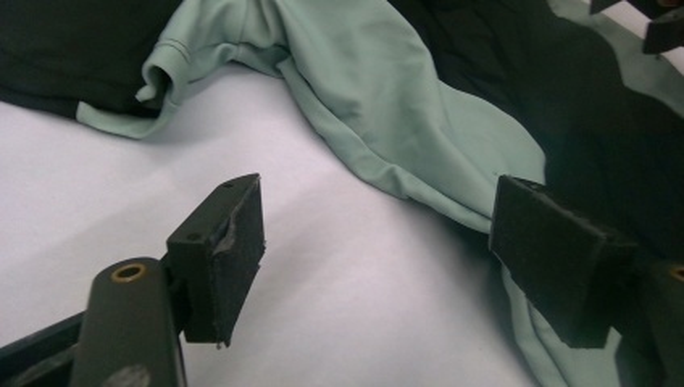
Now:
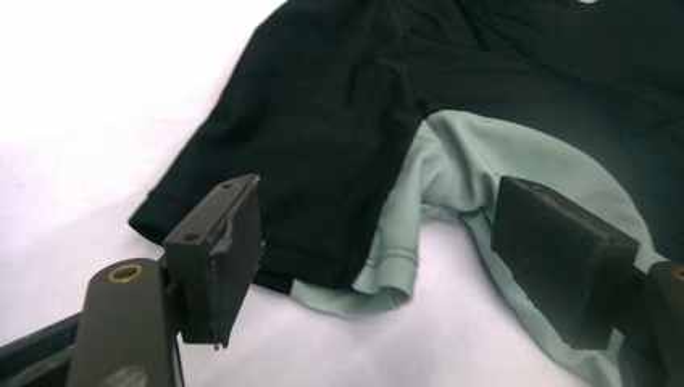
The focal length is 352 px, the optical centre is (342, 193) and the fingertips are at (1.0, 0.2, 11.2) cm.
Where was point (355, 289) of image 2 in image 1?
[138, 99]
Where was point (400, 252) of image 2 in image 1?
[167, 42]
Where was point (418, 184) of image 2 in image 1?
[200, 6]
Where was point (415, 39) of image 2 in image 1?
out of view
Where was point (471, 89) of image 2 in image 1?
out of view
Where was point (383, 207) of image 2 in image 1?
[167, 26]
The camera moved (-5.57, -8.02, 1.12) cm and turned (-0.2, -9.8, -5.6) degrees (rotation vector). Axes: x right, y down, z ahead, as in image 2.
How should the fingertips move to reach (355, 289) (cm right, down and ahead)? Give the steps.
In image 1: (138, 99)
Lens distortion: small
With the camera's turn undone = (138, 99) rotated by (0.2, 9.8, 5.6) degrees = (221, 90)
Shift in y = 90 - 289 = -199 px
Pixels from centre = 90 - 193 = -103 px
Depth = (focal length · move down - pixels from centre · move ahead) / shift = (352 · (-8.02) - (-103) · 1.12) / (-199) = (-2823.04 - (-115.36)) / (-199) = -2707.68 / (-199) = 13.6 cm
Right of the camera = (x - centre x) · depth / focal length = (355 - 342) · 13.6 / 352 = 0.5 cm
Down from the camera = (y - centre y) · depth / focal length = (289 - 193) · 13.6 / 352 = 3.7 cm
Offset = (right, down, depth) - fingertips = (0.5, 3.7, 13.6) - (1.0, 0.2, 11.2) = (-0.5, 3.5, 2.4) cm
Between the fingers? no
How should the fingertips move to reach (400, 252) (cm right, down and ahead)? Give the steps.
In image 1: (167, 42)
Lens distortion: small
With the camera's turn undone = (167, 42) rotated by (0.2, 9.8, 5.6) degrees = (251, 37)
Shift in y = 37 - 252 = -215 px
Pixels from centre = 37 - 193 = -156 px
Depth = (focal length · move down - pixels from centre · move ahead) / shift = (352 · (-8.02) - (-156) · 1.12) / (-215) = (-2823.04 - (-174.72)) / (-215) = -2648.32 / (-215) = 12.3 cm
Right of the camera = (x - centre x) · depth / focal length = (400 - 342) · 12.3 / 352 = 2.0 cm
Down from the camera = (y - centre y) · depth / focal length = (252 - 193) · 12.3 / 352 = 2.1 cm
Offset = (right, down, depth) - fingertips = (2.0, 2.1, 12.3) - (1.0, 0.2, 11.2) = (1.0, 1.9, 1.1) cm
Between the fingers? no
